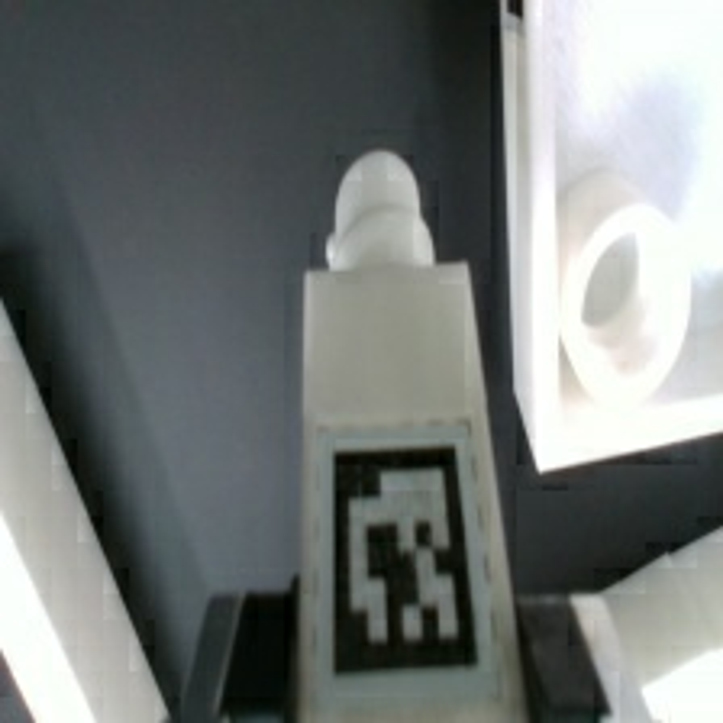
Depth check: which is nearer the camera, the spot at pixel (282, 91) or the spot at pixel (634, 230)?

The spot at pixel (634, 230)

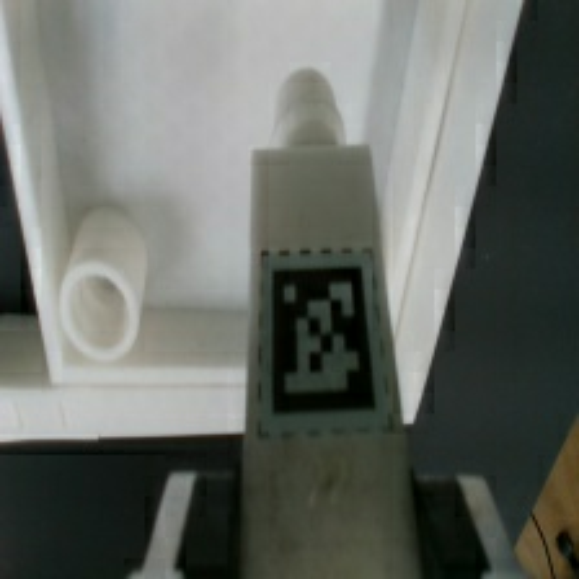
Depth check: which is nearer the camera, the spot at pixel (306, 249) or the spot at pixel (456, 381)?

The spot at pixel (306, 249)

